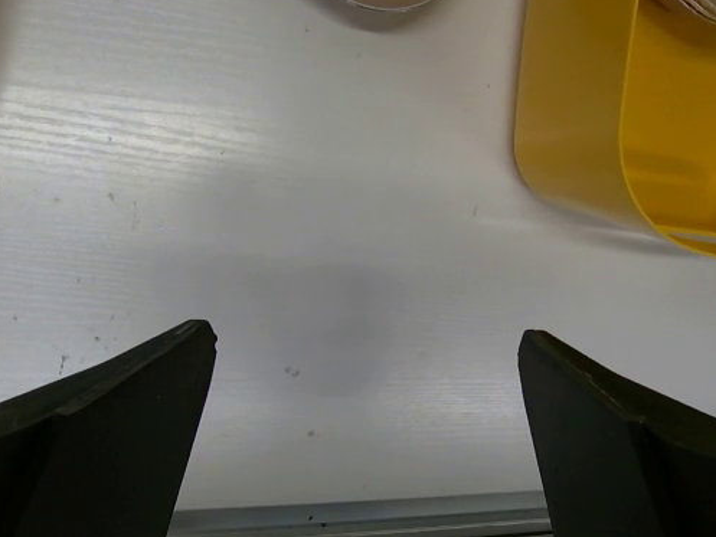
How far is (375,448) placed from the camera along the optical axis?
1.131ft

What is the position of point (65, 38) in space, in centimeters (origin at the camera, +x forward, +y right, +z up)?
(27.4, -13.8, 10.9)

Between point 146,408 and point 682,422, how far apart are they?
0.095 m

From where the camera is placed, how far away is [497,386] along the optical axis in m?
0.358

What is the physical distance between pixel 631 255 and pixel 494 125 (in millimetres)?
132

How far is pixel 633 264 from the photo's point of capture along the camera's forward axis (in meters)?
0.369

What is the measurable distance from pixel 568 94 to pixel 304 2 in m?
0.143

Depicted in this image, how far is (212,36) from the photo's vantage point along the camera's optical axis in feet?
0.946

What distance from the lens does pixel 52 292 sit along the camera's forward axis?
0.289 meters

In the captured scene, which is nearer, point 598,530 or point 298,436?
point 598,530

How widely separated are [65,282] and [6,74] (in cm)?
10.1

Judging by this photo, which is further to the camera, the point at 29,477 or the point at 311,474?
the point at 311,474

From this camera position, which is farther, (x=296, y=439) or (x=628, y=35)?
(x=296, y=439)

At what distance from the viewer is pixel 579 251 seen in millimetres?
357

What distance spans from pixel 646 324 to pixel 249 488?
281 millimetres

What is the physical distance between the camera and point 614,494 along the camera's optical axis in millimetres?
84

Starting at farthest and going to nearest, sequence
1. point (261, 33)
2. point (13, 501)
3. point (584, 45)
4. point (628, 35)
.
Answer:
point (261, 33) → point (584, 45) → point (628, 35) → point (13, 501)

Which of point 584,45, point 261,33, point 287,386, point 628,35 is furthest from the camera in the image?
point 287,386

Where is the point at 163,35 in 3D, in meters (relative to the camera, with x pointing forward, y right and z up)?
(0.283, -0.096, 0.115)

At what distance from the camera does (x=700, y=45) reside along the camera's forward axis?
353 millimetres

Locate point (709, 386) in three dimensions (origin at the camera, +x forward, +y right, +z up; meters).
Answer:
(0.401, 0.260, -0.087)

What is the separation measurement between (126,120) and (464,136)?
0.597ft

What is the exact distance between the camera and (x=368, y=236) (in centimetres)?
32.3
